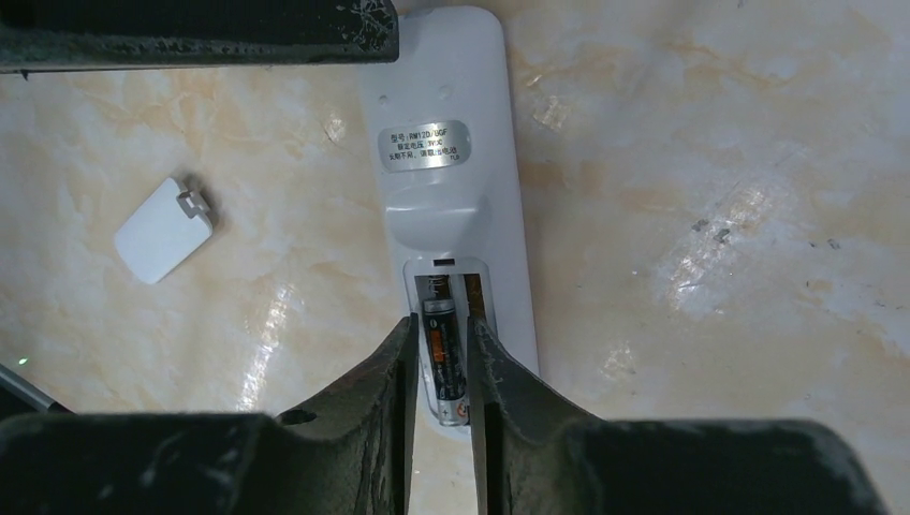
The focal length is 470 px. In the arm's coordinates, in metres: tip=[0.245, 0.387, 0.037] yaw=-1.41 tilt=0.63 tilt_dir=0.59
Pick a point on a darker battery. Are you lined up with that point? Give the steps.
Darker battery: at (442, 355)
Where the gripper would land if it went straight down: (442, 324)
Offset right in the picture ≈ 0.000 m
Offset up in the picture ≈ -0.010 m
Picture right, in the arm's axes = (cos(yaw), sin(yaw)) = (cos(-1.41), sin(-1.41)) = (0.160, -0.987)
Picture up, in the arm's axes = (-sin(yaw), cos(yaw)) = (0.987, 0.160)
Move = offset right × picture right + offset up × picture up = 0.000 × (0.160, -0.987) + (-0.010) × (0.987, 0.160) = (-0.010, -0.002) m
New position = tip + move = (0.245, 0.387) + (-0.010, -0.002) = (0.235, 0.385) m
Distance to move = √((-0.010)² + (-0.002)²) = 0.010 m
Lined up (within 0.02 m)? 0.010 < 0.02, so yes
